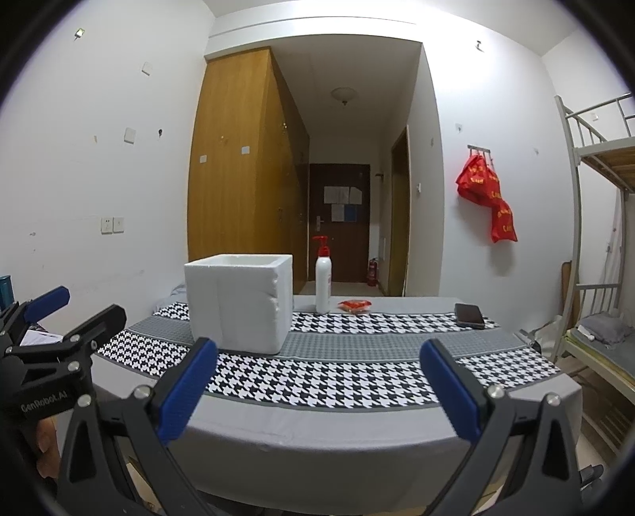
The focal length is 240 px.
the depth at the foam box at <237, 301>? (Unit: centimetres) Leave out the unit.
39.2
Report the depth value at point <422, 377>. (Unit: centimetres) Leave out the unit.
33.1
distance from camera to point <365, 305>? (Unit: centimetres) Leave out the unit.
63.0
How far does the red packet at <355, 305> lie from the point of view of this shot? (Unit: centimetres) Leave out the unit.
62.6
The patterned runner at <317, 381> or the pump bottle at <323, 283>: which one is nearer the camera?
patterned runner
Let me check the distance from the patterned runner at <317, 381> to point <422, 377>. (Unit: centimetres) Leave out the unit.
16.4
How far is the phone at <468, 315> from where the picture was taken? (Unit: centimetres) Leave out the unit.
54.0
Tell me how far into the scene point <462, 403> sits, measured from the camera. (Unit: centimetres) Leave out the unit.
6.7
